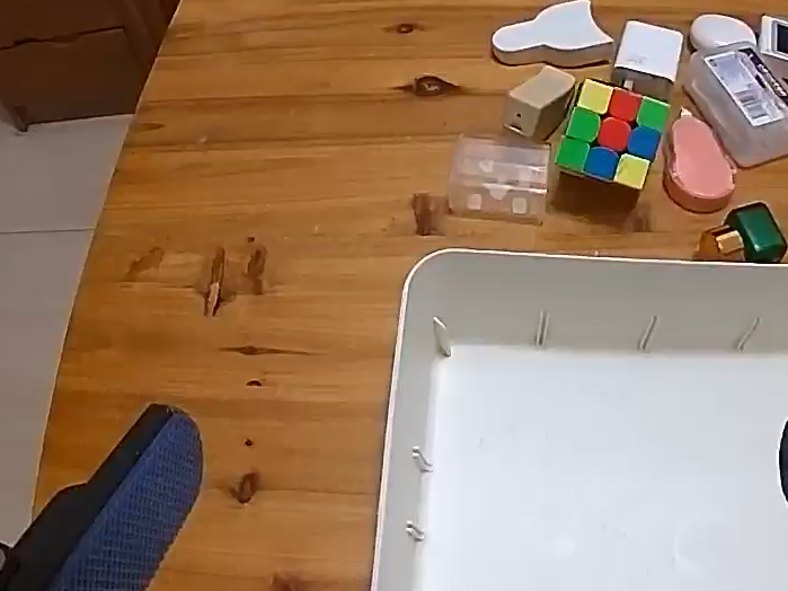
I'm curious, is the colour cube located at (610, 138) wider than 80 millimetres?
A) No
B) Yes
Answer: A
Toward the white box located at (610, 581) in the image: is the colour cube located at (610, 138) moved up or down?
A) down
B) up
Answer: A
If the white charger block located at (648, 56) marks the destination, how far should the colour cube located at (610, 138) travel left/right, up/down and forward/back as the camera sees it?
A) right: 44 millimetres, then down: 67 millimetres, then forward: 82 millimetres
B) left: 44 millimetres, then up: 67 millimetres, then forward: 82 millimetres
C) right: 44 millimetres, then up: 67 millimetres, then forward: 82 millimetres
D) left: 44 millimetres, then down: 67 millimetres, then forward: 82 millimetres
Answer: C
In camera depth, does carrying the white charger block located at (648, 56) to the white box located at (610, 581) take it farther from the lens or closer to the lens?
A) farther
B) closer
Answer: B
